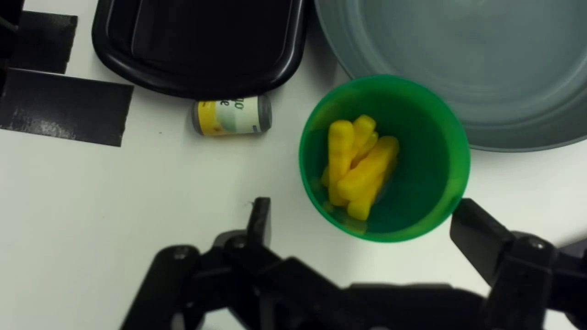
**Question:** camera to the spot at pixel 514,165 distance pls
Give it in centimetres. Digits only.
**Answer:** 24.6

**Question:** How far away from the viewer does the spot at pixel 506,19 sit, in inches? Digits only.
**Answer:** 10.0

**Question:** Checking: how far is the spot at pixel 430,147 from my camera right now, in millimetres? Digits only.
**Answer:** 173

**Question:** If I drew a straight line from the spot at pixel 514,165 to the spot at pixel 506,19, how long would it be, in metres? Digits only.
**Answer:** 0.110

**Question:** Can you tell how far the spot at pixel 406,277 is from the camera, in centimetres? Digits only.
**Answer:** 24.1

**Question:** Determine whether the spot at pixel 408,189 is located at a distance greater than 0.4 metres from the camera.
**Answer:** no

